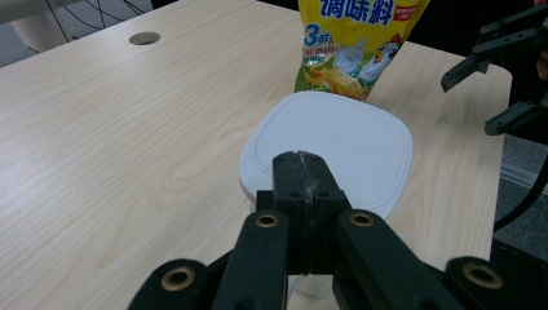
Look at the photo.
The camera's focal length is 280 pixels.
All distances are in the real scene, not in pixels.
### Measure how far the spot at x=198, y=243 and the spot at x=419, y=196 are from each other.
They're about 19.8 centimeters apart.

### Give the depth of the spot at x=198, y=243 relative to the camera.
Approximately 21.9 centimeters.

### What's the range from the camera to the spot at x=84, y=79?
Estimated at 36.1 centimeters.

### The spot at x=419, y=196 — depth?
Maybe 25.6 centimeters.

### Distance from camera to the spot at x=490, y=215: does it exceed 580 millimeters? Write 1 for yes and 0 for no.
0

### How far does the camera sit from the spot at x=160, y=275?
Somewhere near 5.8 centimeters.

